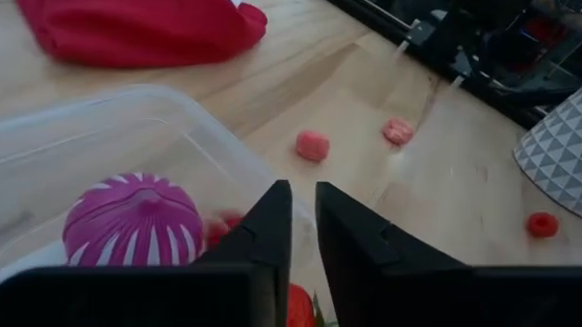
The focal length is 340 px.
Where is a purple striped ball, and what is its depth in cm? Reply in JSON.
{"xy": [133, 225], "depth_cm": 13.0}
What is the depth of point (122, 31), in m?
0.25
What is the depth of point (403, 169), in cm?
31.9
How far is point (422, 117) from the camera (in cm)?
42.6
